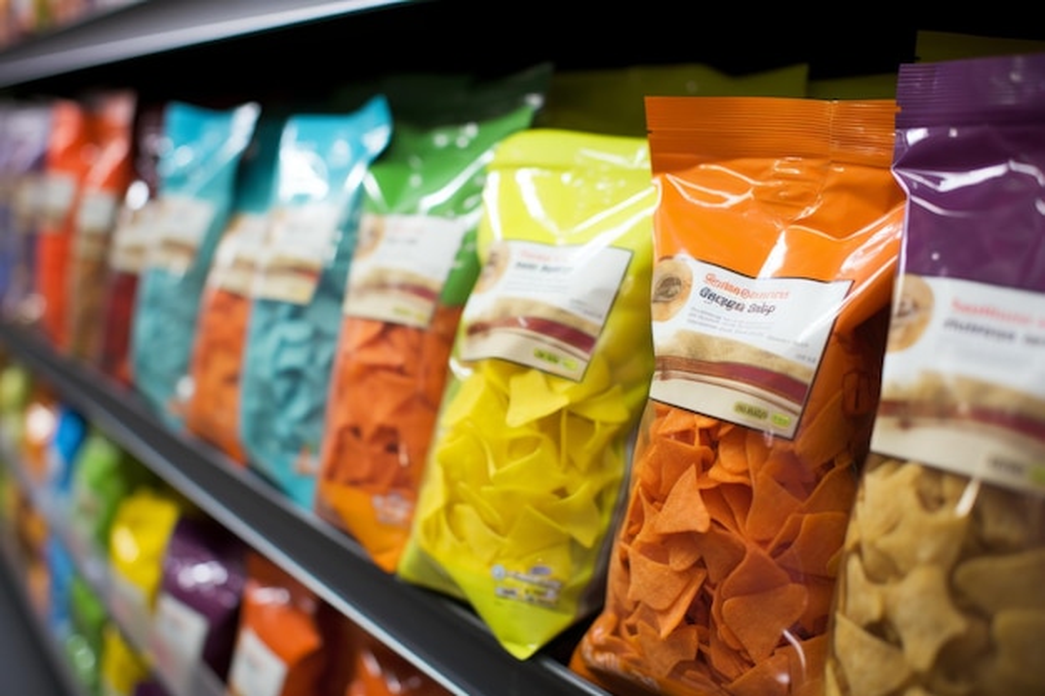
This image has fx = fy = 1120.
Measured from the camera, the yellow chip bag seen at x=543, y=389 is 579 mm away.
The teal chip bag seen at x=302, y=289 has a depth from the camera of 763 mm.
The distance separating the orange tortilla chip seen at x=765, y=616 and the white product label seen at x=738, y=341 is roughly 121 mm.
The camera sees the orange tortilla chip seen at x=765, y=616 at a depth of 490 mm.
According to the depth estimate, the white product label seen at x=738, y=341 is 502 mm from the camera.
